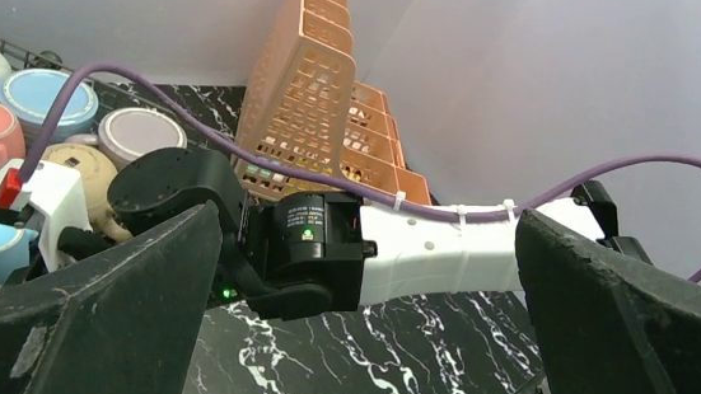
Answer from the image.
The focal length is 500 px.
The gap between the jaw tips and the blue cup at (0,244) is about 15.7 inches.
